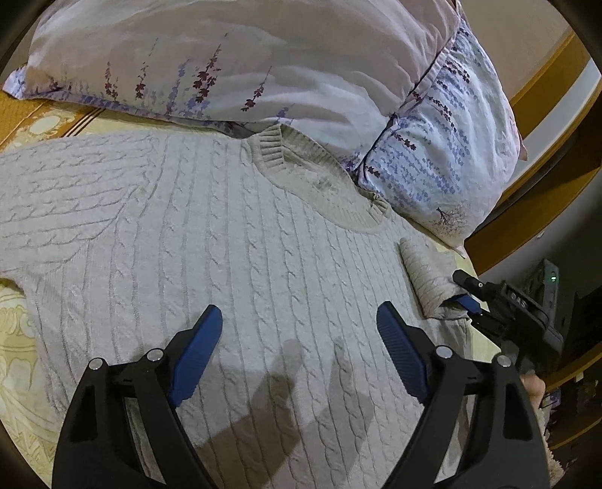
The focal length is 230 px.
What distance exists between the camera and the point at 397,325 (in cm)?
8.7

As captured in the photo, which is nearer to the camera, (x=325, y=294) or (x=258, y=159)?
(x=325, y=294)

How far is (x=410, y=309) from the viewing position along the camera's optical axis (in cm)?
23.1

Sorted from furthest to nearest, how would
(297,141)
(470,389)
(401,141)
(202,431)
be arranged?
1. (401,141)
2. (297,141)
3. (202,431)
4. (470,389)

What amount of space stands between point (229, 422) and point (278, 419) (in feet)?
0.09

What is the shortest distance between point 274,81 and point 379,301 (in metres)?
0.24

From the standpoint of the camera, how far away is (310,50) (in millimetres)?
163

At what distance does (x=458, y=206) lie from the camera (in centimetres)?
34.5

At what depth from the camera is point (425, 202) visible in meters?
0.33

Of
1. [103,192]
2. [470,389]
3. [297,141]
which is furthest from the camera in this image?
[297,141]

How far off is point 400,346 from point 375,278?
14.9cm

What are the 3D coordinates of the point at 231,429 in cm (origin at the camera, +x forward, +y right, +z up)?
(8.5, -3.5, -9.4)

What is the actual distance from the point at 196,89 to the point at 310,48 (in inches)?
4.47

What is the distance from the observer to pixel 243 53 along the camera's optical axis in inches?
5.84

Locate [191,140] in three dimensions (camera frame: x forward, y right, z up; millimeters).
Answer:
(178, -98, 93)

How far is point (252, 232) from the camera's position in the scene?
16.7cm

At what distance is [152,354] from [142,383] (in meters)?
0.02

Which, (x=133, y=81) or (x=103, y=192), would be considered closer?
(x=103, y=192)

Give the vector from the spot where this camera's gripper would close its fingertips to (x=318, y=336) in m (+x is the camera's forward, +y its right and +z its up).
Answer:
(0.019, 0.013, -0.029)

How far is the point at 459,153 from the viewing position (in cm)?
28.2

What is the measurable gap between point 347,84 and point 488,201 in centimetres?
38.9

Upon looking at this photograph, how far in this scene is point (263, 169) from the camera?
21.1 cm

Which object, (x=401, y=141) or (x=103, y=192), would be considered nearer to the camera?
(x=103, y=192)

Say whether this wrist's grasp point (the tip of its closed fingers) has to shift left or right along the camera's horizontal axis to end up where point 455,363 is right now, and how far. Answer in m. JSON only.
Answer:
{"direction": "right", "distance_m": 0.053}

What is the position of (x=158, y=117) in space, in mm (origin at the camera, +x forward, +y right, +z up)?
(180, -146, 130)

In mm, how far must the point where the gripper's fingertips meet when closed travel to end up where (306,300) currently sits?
32

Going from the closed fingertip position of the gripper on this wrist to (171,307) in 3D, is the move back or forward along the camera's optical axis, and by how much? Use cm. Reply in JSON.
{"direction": "back", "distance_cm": 2.5}
